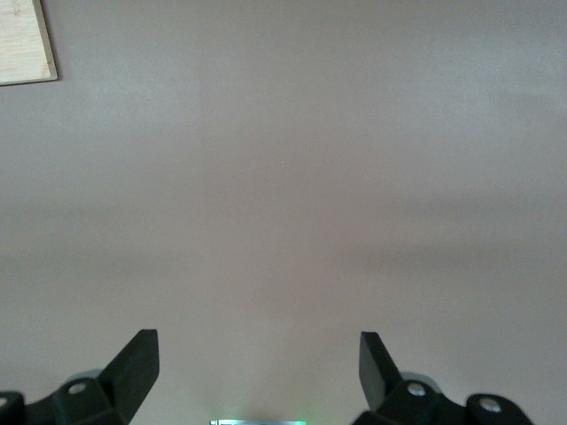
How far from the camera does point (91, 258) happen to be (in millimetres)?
611

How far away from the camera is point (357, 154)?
555mm

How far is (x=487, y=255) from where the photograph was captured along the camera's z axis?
1.947ft

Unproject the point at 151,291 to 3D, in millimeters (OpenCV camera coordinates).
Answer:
(-247, 143, 626)

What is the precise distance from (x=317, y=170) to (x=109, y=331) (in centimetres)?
49.6

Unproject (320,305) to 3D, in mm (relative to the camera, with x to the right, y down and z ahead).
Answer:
(63, 168, 625)

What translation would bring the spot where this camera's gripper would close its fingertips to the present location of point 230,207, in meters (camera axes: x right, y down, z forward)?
(-0.082, -0.070, 0.418)

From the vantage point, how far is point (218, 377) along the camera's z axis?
2.199 feet

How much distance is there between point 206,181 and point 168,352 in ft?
1.135

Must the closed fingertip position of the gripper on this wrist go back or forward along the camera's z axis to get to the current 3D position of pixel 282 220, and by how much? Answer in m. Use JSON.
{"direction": "forward", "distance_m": 0.422}

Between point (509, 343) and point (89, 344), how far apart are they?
80.0cm

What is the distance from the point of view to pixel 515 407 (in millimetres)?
95

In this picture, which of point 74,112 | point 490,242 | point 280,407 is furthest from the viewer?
point 280,407

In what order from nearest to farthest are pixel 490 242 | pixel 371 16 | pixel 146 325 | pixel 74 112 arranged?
pixel 371 16 → pixel 74 112 → pixel 490 242 → pixel 146 325

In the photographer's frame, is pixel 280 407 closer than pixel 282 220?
No

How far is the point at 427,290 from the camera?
24.14 inches

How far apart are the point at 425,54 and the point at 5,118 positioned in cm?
67.1

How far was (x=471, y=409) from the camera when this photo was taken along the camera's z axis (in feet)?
0.312

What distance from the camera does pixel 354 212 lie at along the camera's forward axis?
58.0 centimetres

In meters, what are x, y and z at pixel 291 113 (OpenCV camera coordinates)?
(0.010, -0.158, 0.540)

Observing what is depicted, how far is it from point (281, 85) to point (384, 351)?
0.476 m

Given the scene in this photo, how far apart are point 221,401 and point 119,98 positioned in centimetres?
59.4

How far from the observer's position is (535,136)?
54.1cm

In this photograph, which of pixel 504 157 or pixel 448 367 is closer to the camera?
pixel 504 157

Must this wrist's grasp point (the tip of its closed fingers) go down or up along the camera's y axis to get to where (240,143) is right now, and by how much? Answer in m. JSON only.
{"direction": "up", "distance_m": 0.173}

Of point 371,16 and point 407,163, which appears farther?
point 407,163

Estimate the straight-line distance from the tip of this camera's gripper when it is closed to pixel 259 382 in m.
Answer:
0.578
